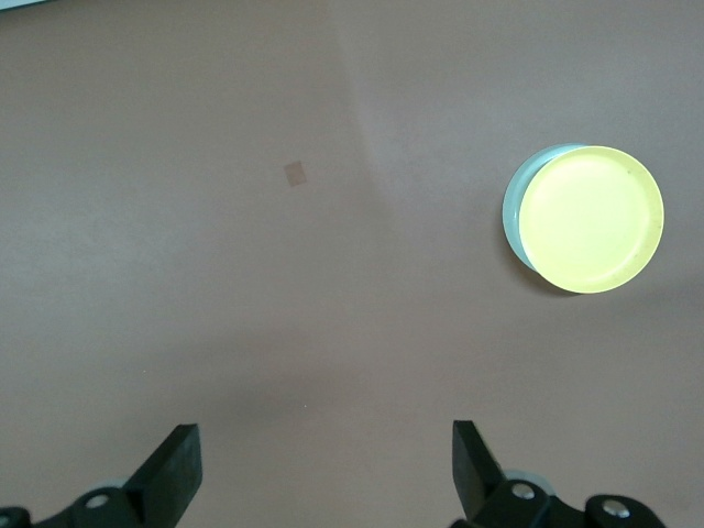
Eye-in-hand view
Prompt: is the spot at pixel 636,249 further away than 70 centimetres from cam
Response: Nope

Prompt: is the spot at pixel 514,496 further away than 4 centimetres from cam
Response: Yep

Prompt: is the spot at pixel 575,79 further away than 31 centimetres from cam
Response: Yep

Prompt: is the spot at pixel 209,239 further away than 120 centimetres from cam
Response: Nope

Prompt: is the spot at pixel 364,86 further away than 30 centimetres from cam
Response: Yep

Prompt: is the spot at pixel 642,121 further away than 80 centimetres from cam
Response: Nope

